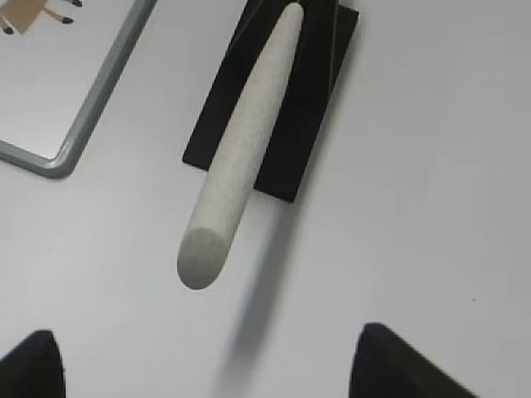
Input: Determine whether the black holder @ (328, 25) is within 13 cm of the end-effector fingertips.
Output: No.
